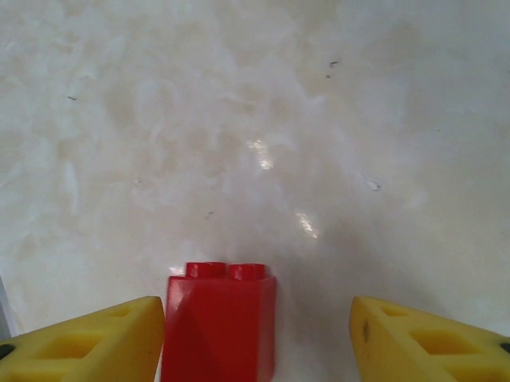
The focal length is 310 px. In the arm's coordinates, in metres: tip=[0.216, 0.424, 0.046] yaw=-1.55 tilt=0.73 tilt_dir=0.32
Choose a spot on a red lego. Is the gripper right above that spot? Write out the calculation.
Red lego: pixel (220, 308)
Going straight down, the gripper lands at: (258, 312)
Offset right in the image ≈ -0.011 m
Offset up in the image ≈ 0.001 m
Image right, in the arm's axes = (cos(yaw), sin(yaw)) = (cos(-1.55), sin(-1.55)) = (0.021, -1.000)
Image up, in the arm's axes = (-sin(yaw), cos(yaw)) = (1.000, 0.021)
Move = offset right × image right + offset up × image up = -0.011 × (0.021, -1.000) + 0.001 × (1.000, 0.021) = (0.001, 0.011) m
Target = tip + move = (0.216, 0.424) + (0.001, 0.011) = (0.217, 0.435) m
Length of the move = √(0.001² + 0.011²) = 0.011 m
Lined up (within 0.02 m)? 0.011 < 0.02, so yes
